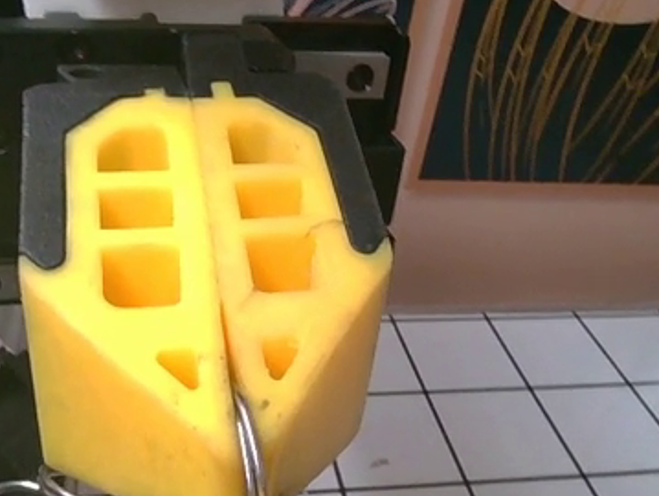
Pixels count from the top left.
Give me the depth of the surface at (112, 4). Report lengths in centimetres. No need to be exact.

14 centimetres

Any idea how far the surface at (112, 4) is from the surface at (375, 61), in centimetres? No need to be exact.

5 centimetres

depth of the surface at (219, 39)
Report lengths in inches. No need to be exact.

5 inches

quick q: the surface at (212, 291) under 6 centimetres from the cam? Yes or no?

no

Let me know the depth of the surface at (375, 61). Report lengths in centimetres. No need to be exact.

16 centimetres

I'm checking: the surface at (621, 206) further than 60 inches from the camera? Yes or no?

no

